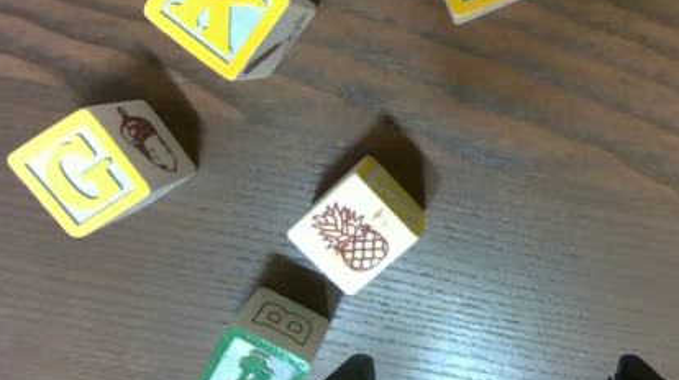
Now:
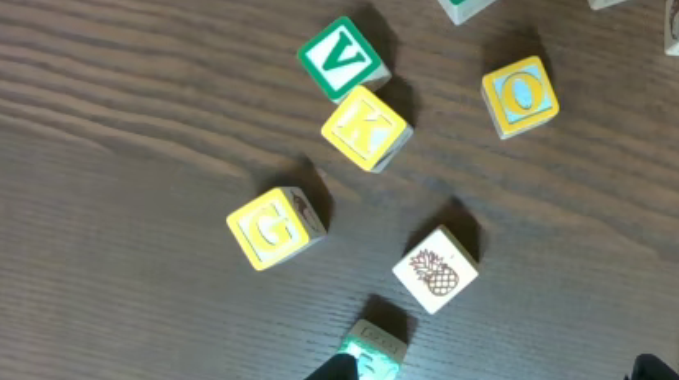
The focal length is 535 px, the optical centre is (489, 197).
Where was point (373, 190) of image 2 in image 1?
[260, 103]
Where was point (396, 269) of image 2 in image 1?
[293, 233]
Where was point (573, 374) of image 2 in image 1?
[555, 352]
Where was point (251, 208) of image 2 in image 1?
[46, 143]
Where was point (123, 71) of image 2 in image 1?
out of view
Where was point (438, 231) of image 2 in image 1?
[356, 174]
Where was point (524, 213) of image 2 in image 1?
[490, 138]
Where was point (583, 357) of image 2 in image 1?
[569, 332]
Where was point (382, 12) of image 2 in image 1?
out of view
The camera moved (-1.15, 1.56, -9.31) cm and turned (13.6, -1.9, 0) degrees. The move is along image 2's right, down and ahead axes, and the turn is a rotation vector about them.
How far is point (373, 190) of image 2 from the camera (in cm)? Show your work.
In image 1: (260, 103)
Lens distortion: small
With the camera's turn undone = (260, 103) rotated by (-13.6, 1.9, 0) degrees = (284, 231)
Parallax in x = 284 - 373 = -89 px
Pixels from centre = 284 - 489 = -205 px
Depth = (focal length × move right - pixels from centre × move ahead) / parallax = (535 × (-1.15) - (-205) × (-9.31)) / (-89) = (-615.25 - 1908.55) / (-89) = -2523.8 / (-89) = 28.4 cm
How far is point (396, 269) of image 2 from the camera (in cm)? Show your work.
In image 1: (293, 233)
Lens distortion: small
With the camera's turn undone = (293, 233) rotated by (-13.6, 1.9, 0) degrees = (305, 364)
Parallax in y = 364 - 269 = 95 px
Pixels from centre = 364 - 197 = 167 px
Depth = (focal length × move down - pixels from centre × move ahead) / parallax = (535 × 1.56 - 167 × (-9.31)) / 95 = (834.6 - (-1554.77)) / 95 = 2389.37 / 95 = 25.2 cm
